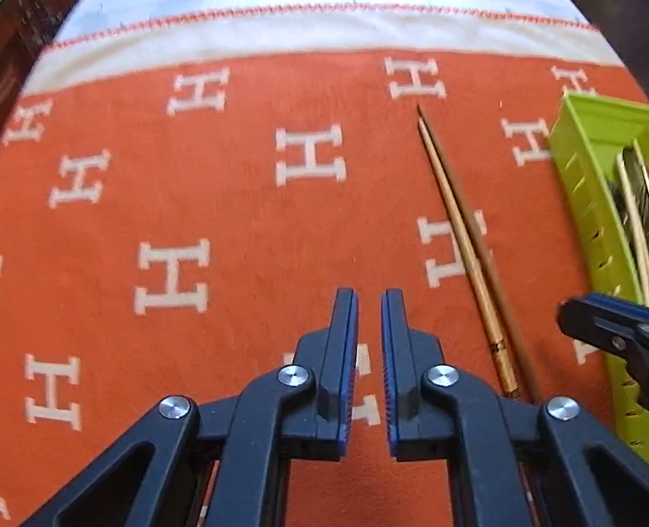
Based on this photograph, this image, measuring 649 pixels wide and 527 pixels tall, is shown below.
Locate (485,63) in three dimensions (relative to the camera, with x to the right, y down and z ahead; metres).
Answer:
(0.146, -0.180, 0.301)

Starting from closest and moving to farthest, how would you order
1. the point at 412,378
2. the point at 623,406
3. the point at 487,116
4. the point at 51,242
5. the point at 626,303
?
the point at 412,378
the point at 626,303
the point at 623,406
the point at 51,242
the point at 487,116

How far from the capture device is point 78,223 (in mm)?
236

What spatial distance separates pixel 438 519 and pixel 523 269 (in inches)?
6.52

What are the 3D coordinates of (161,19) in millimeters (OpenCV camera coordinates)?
(-176, -235, 315)

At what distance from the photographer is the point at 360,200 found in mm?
247

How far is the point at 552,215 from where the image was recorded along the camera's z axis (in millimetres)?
246

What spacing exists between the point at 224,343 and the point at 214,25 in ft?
0.943

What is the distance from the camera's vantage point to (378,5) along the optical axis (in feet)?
1.071

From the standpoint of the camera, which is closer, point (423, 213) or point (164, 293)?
point (164, 293)

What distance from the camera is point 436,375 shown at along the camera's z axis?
0.275 feet

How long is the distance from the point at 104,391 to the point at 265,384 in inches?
6.82

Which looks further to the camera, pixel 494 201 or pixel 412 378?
pixel 494 201

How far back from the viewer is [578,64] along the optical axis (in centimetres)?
31.2

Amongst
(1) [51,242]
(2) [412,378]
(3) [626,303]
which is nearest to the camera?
(2) [412,378]

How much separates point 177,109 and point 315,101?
109 mm

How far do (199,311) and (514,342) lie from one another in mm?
186

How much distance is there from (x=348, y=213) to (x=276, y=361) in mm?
101

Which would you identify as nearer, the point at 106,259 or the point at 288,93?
the point at 106,259

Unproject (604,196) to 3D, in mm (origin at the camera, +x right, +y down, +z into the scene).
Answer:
(179, -36, 201)

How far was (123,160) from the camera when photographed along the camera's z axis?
25.4cm

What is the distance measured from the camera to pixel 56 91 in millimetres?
280

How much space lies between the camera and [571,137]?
0.232 meters
